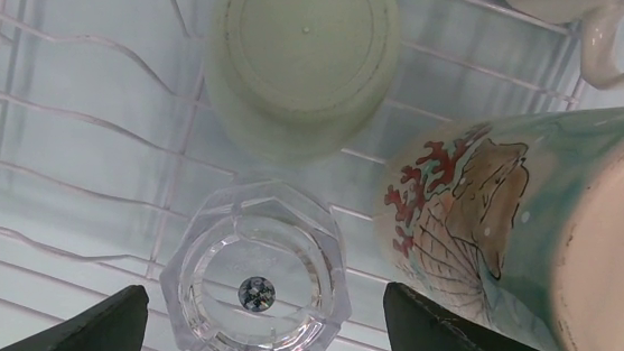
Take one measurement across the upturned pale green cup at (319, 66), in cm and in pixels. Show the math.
True size: about 5.8 cm
Edge pixels: (204, 66), (396, 66)
Size in the image = 396 - 204 = 192 px
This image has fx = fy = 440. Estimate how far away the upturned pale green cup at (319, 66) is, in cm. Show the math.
Distance = focal length * true size / size in the image = 440 * 5.8 / 192 = 13.3 cm
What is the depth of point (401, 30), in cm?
23.4
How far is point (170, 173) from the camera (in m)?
0.255
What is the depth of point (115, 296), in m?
0.131
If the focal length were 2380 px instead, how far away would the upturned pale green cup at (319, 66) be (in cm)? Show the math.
Distance = focal length * true size / size in the image = 2380 * 5.8 / 192 = 71.9 cm
